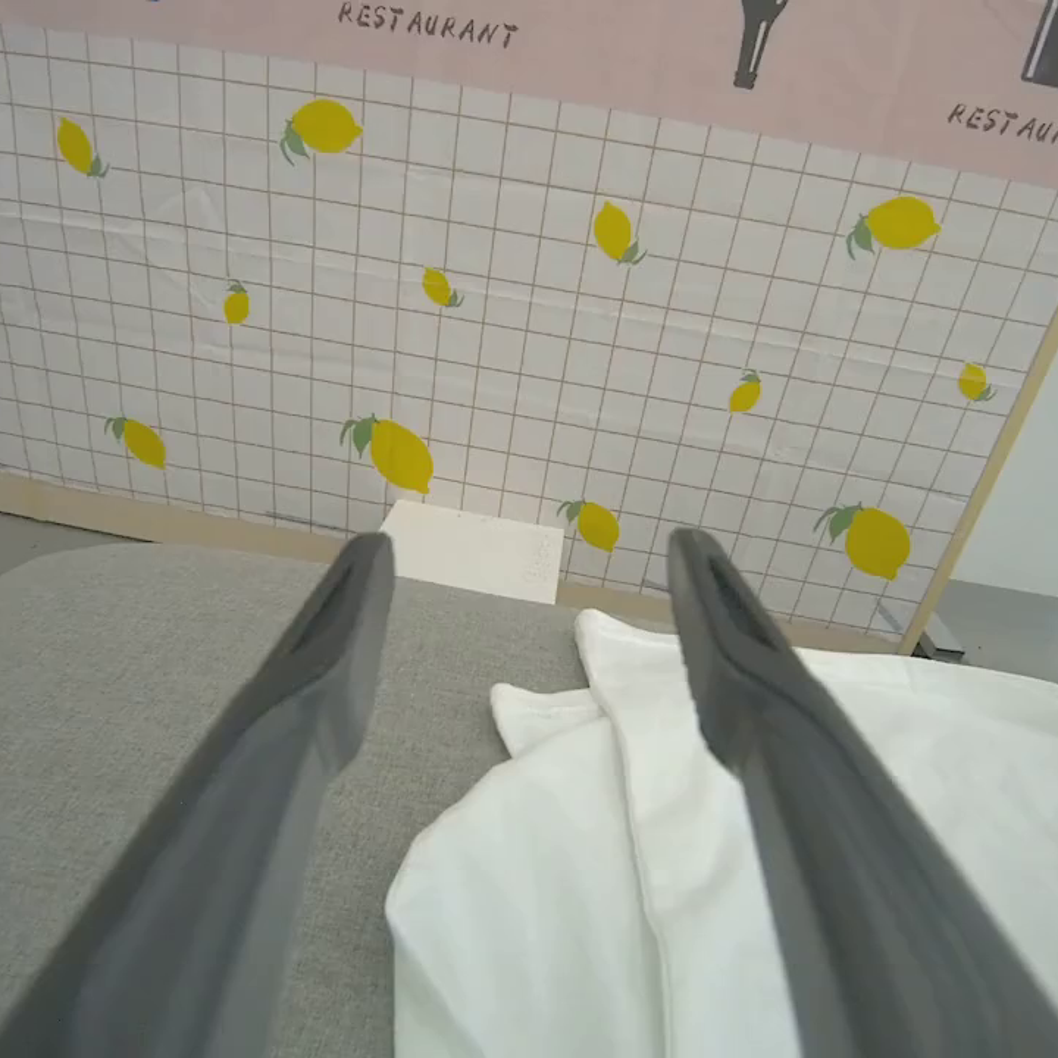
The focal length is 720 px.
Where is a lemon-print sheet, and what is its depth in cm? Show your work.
Pixel: (350, 288)
Opposite edges: (431, 503), (507, 94)
Apparent span = √((507 - 431)² + (503 - 94)²) = 416 px
Physical span ≈ 47.2 cm
Depth = focal length × physical span / apparent span = 720 × 47.2 / 416 = 81.7 cm
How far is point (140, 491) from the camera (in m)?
0.99
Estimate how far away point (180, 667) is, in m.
0.33
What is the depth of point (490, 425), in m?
0.88
